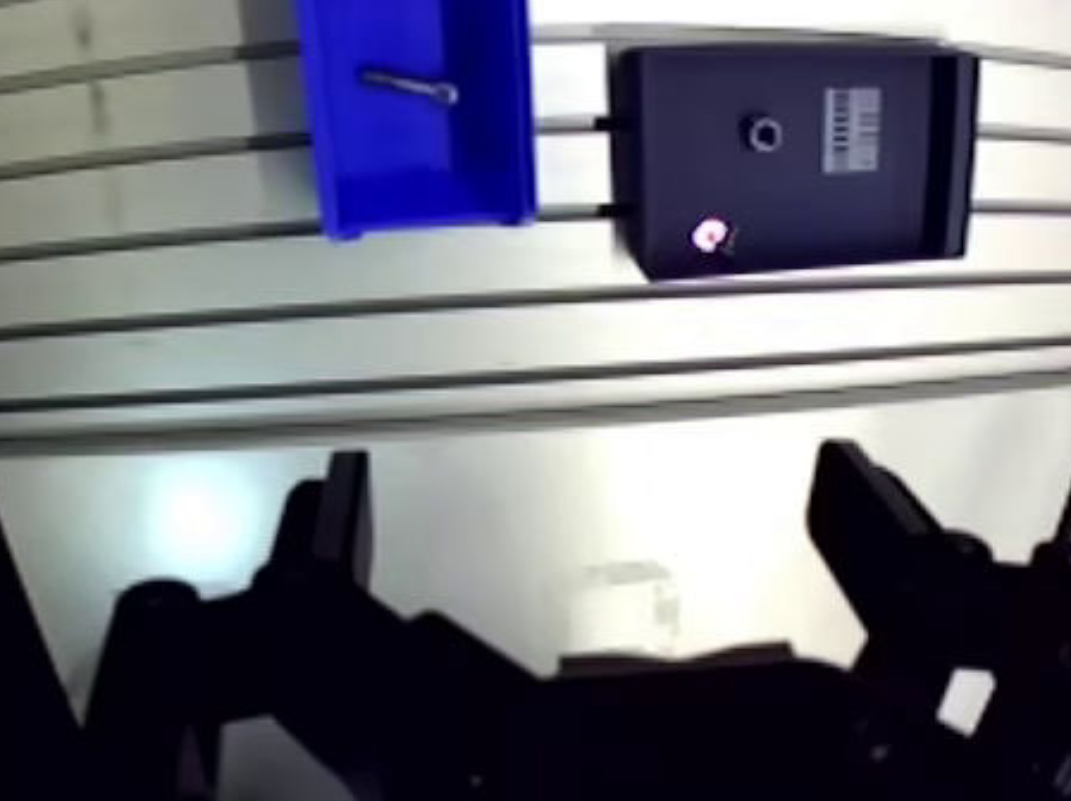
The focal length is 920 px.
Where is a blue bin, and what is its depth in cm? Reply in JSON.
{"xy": [380, 187], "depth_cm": 47.6}
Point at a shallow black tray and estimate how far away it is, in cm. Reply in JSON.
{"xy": [821, 203], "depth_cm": 49.4}
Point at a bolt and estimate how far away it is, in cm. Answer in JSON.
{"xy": [409, 82], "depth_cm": 45.2}
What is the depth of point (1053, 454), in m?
0.576
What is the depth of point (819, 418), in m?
0.556
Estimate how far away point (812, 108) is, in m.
0.469
